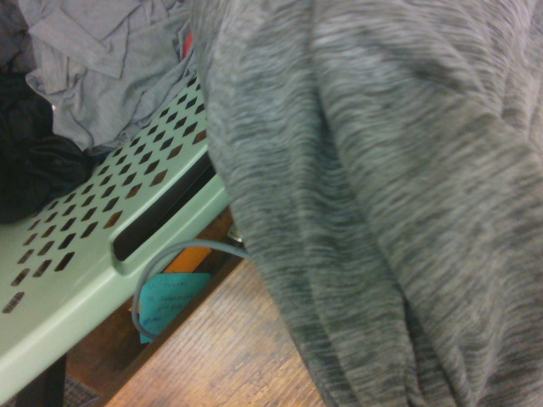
Seen from the camera, the spot at (55, 162) lies at a depth of 68.1 cm.
Seen from the camera, the spot at (76, 207) lies at a depth of 61.8 cm.
The estimated depth of the spot at (2, 209) from the camera is 66.8 cm.
The spot at (58, 142) has a depth from the camera of 67.8 cm.
